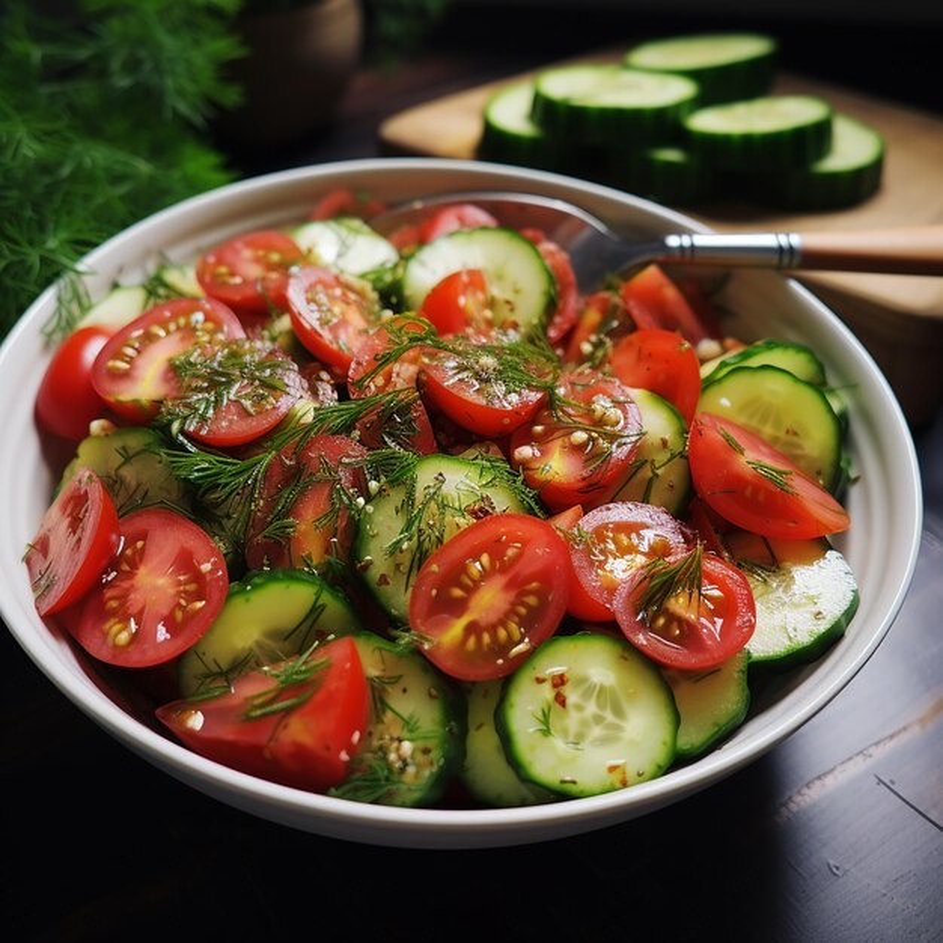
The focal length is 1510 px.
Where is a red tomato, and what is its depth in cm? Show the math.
Position in the image: (283, 719)
Edge pixels: (180, 738), (369, 702)
Apparent size = sqrt((369 - 180)^2 + (738 - 702)^2) = 192 px
Actual size ≈ 4.0 cm
Distance from the camera = focal length * actual size / apparent size = 1510 * 4.0 / 192 = 31.5 cm
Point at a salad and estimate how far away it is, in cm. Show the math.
Position in the image: (440, 509)
Edge pixels: (61, 479), (838, 552)
Apparent size = sqrt((838 - 61)^2 + (552 - 479)^2) = 780 px
Actual size ≈ 17.9 cm
Distance from the camera = focal length * actual size / apparent size = 1510 * 17.9 / 780 = 34.7 cm
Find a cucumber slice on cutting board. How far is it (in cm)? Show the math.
Position in the image: (612, 104)
Edge pixels: (534, 101), (693, 107)
Apparent size = sqrt((693 - 534)^2 + (107 - 101)^2) = 159 px
Actual size ≈ 5.4 cm
Distance from the camera = focal length * actual size / apparent size = 1510 * 5.4 / 159 = 51.3 cm
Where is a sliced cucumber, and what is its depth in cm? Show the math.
Position in the image: (264, 627)
Edge pixels: (177, 674), (338, 591)
Apparent size = sqrt((338 - 177)^2 + (674 - 591)^2) = 181 px
Actual size ≈ 3.9 cm
Distance from the camera = focal length * actual size / apparent size = 1510 * 3.9 / 181 = 32.5 cm
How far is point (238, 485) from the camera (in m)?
0.35
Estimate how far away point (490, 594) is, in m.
0.33
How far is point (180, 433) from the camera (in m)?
0.36
